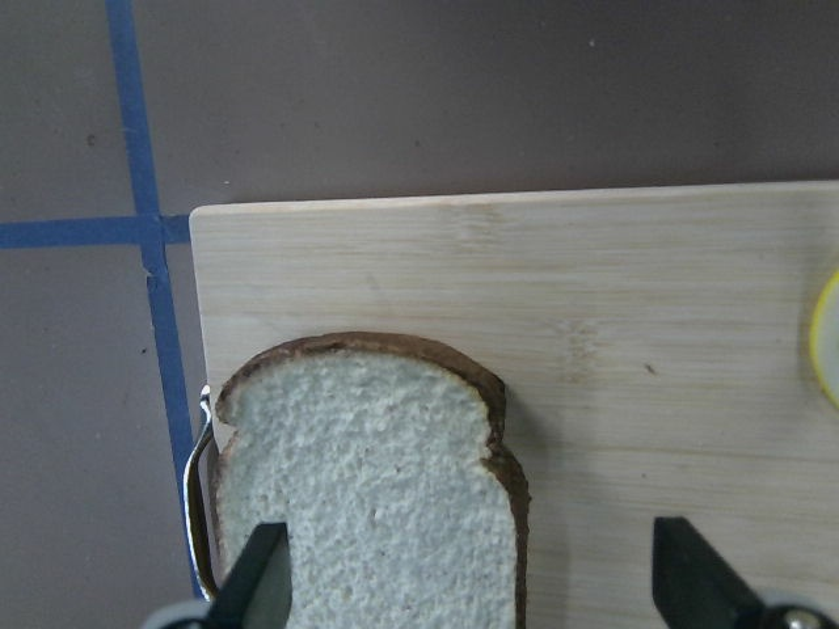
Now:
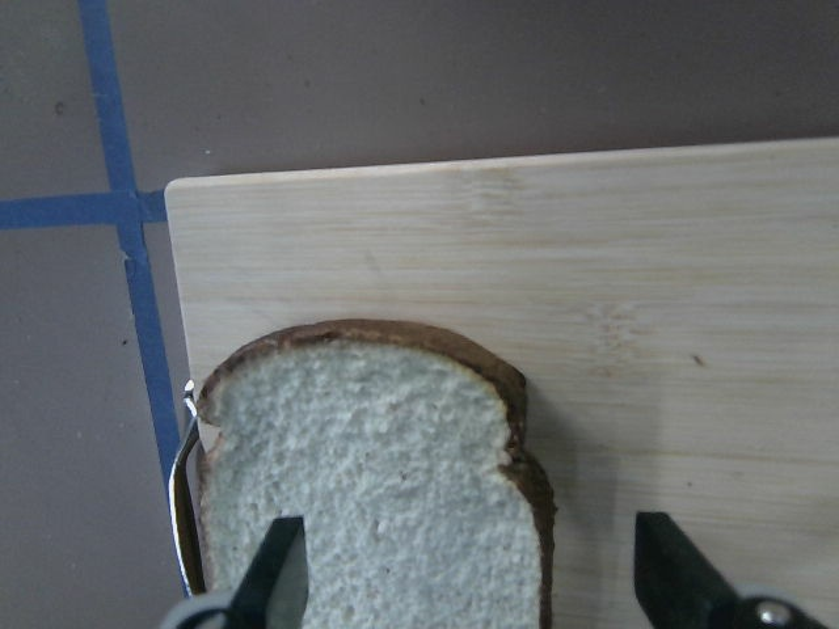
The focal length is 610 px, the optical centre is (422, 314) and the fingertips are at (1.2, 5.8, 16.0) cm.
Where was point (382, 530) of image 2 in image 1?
[378, 517]
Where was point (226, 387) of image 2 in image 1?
[242, 391]
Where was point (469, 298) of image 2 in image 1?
[457, 314]
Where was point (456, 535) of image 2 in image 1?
[443, 521]
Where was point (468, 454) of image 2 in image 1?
[455, 449]
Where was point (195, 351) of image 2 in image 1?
[213, 359]
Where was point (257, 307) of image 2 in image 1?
[270, 320]
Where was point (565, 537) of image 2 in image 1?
[538, 523]
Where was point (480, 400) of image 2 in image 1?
[465, 402]
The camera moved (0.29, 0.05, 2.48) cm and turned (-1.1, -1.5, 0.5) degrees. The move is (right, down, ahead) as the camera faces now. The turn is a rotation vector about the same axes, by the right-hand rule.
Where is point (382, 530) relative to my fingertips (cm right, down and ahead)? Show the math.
In image 1: (378, 517)
Lens distortion: small
Without the rotation = (378, 517) rotated by (1.1, 1.5, -0.5) degrees = (396, 504)
Disparity in y = 504 − 530 = -26 px
Pixels from centre = 504 − 314 = 190 px
Depth = (focal length × move down − pixels from centre × move ahead) / disparity = (610 × 0.05 − 190 × 2.48) / (-26) = (30.5 − 471.2) / (-26) = -440.7 / (-26) = 16.9 cm
Right of the camera = (x − centre x) × depth / focal length = (382 − 422) × 16.9 / 610 = -1.1 cm
Down from the camera = (y − centre y) × depth / focal length = (530 − 314) × 16.9 / 610 = 6.0 cm
From the fingertips = (right, down, depth) − fingertips = (-1.1, 6.0, 16.9) − (1.2, 5.8, 16.0) = (-2.3, 0.2, 0.9) cm
Would the fingertips close on that exact spot? maybe
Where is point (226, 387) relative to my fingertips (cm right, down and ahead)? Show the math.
In image 1: (242, 391)
Lens distortion: small
Without the rotation = (242, 391) rotated by (1.1, 1.5, -0.5) degrees = (260, 380)
Disparity in x = 260 − 226 = 34 px
Pixels from centre = 260 − 422 = -162 px
Depth = (focal length × move right − pixels from centre × move ahead) / disparity = (610 × 0.29 − (-162) × 2.48) / 34 = (176.9 − (-401.76)) / 34 = 578.66 / 34 = 17.0 cm
Right of the camera = (x − centre x) × depth / focal length = (226 − 422) × 17.0 / 610 = -5.5 cm
Down from the camera = (y − centre y) × depth / focal length = (387 − 314) × 17.0 / 610 = 2.0 cm
From the fingertips = (right, down, depth) − fingertips = (-5.5, 2.0, 17.0) − (1.2, 5.8, 16.0) = (-6.7, -3.8, 1.0) cm
Would the fingertips close on that exact spot? no
